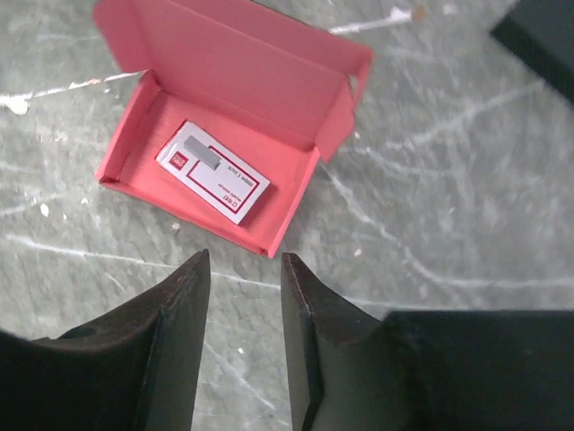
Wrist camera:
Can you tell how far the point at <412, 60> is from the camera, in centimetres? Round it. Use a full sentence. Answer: From the lens, the point at <412, 60> is about 29 cm away.
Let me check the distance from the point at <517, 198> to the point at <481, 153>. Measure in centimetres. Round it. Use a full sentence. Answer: The distance from the point at <517, 198> to the point at <481, 153> is 4 cm.
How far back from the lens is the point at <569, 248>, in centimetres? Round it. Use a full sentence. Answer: The point at <569, 248> sits 30 cm from the camera.
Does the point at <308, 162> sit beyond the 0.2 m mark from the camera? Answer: yep
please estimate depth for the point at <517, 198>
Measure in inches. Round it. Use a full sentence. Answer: Relative to the camera, the point at <517, 198> sits at a depth of 12 in.
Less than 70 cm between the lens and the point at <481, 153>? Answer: yep
